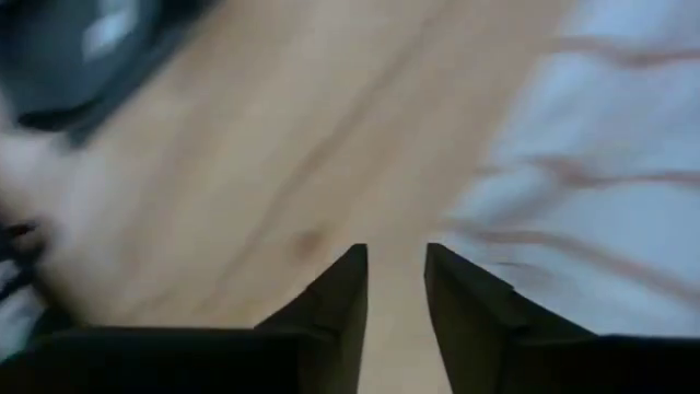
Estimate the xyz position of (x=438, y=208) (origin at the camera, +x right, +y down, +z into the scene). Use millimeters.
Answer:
(43, 4, 178)

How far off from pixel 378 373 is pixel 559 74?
0.565 feet

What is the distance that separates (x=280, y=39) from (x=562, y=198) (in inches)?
6.72

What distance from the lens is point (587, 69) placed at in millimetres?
160

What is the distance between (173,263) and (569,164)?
0.753 feet

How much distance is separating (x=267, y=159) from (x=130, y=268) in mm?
124

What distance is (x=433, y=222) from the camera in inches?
7.02

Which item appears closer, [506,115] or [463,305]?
[463,305]

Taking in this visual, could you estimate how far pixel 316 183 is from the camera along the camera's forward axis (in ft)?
0.644

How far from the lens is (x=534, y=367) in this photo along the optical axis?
48mm

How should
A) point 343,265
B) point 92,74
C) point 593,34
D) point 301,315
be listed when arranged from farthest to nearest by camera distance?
1. point 92,74
2. point 593,34
3. point 343,265
4. point 301,315

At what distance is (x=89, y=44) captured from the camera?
21.7cm

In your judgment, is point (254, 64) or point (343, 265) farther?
point (254, 64)

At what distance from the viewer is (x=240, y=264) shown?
8.26 inches

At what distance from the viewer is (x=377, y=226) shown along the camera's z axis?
0.186m

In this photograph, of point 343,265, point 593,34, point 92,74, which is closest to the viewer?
point 343,265

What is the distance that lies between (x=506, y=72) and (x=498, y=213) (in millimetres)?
68

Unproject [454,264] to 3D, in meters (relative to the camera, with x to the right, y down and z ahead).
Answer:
(0.025, 0.016, 0.088)

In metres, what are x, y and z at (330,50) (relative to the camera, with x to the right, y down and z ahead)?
(-0.012, -0.082, 0.194)

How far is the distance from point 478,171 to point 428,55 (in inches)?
2.53

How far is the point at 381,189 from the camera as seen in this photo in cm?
18.6

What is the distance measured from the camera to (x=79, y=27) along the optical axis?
21.8cm

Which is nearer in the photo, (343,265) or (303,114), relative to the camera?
(343,265)
